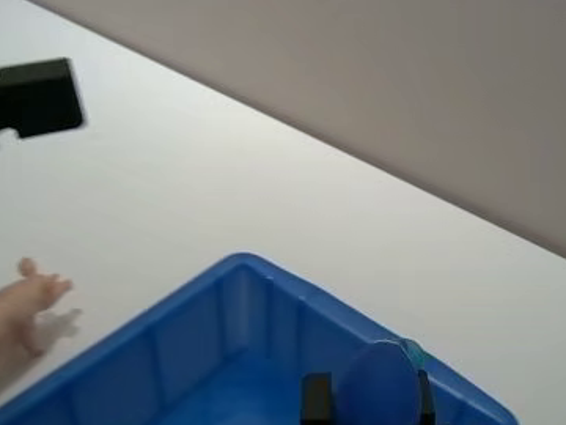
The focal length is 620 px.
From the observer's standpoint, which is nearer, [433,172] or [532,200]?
[532,200]

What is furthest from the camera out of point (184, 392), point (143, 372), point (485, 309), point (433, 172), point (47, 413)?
point (433, 172)

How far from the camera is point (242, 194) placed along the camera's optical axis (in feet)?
1.691

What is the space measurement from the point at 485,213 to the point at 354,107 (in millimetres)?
150

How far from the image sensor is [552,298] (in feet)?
1.390

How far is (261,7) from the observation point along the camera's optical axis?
1.906 feet

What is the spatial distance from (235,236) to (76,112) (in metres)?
0.306

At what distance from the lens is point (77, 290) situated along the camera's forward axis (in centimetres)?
42.9

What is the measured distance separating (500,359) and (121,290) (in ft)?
0.836

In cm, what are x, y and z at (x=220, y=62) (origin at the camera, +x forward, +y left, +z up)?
(64.9, 6.2, 15.3)

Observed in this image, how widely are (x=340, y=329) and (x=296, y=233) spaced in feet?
0.571

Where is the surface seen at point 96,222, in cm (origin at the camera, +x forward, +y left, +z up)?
(48.6, 14.0, -0.8)

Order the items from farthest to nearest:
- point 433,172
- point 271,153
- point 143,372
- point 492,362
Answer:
point 271,153
point 433,172
point 492,362
point 143,372

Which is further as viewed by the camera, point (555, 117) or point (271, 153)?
point (271, 153)

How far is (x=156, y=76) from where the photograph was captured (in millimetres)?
668

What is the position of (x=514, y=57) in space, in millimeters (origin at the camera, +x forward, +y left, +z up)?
(433, -167, 112)

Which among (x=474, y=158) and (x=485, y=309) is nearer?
(x=485, y=309)

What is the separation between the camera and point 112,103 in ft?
2.045

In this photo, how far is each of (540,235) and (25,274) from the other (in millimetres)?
370

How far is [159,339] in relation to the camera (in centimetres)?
31.8

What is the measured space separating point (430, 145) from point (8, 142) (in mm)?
364

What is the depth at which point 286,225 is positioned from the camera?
485 millimetres

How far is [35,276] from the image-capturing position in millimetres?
374
